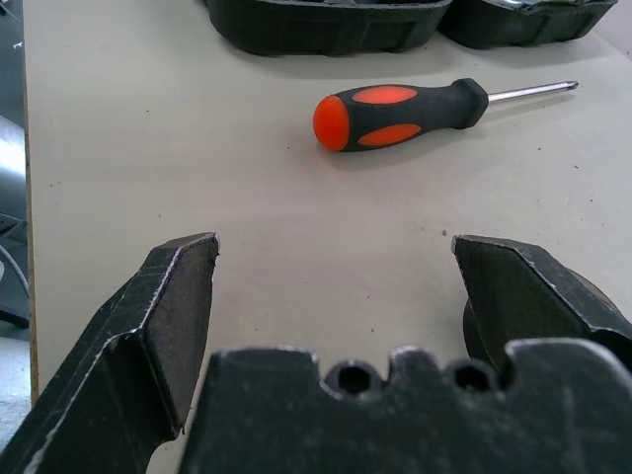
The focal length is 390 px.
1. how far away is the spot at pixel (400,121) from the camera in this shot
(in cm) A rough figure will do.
Roughly 17 centimeters.
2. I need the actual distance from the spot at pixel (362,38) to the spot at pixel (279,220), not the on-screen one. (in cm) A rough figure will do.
About 13 centimeters, straight-line.
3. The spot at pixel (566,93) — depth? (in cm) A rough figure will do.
It's about 26 centimeters away.
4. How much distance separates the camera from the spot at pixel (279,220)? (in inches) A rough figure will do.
Approximately 6 inches.
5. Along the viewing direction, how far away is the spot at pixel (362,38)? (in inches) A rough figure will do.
9 inches from the camera.
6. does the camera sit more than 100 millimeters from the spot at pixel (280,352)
No.
